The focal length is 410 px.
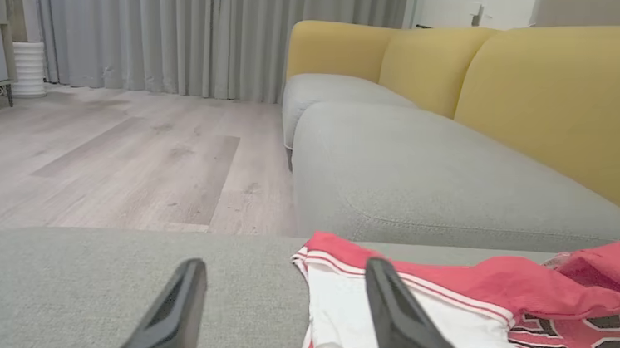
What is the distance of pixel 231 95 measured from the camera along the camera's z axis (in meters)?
3.587

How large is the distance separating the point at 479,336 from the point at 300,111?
158.0 centimetres

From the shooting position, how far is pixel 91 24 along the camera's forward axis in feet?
10.888

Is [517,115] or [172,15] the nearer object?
[517,115]

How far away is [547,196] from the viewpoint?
0.717 m

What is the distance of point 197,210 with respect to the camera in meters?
1.327

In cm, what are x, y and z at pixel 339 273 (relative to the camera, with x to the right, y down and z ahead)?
(2.4, 8.2, 32.7)

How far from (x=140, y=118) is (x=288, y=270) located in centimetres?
243.5

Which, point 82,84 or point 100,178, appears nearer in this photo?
point 100,178

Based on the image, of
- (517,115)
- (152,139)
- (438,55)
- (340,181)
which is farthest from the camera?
(152,139)

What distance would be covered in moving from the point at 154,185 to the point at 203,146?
2.027 feet

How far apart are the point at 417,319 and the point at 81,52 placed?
3.920m

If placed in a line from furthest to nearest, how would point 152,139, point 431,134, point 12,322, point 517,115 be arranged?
point 152,139
point 517,115
point 431,134
point 12,322

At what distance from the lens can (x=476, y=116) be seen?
58.68 inches

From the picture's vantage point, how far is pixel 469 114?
5.071 feet

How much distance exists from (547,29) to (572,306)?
4.130ft

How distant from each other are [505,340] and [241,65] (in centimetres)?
348.5

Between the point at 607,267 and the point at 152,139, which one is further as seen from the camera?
the point at 152,139

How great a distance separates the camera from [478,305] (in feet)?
0.946

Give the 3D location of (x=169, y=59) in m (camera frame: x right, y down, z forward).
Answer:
(-1.155, -0.938, 3.458)

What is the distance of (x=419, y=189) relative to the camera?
0.682 metres

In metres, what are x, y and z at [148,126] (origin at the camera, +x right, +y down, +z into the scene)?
(-0.922, -0.269, 2.334)

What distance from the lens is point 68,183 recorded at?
143.4cm
